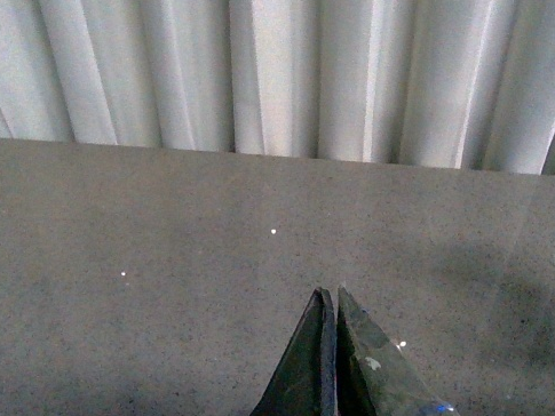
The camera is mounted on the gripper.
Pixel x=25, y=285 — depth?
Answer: 46.8 centimetres
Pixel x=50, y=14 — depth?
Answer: 61.4 centimetres
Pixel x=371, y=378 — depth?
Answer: 7.0 centimetres
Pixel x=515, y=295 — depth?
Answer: 44.5 centimetres
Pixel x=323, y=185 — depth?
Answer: 64.6 centimetres
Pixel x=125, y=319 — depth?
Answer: 42.4 centimetres
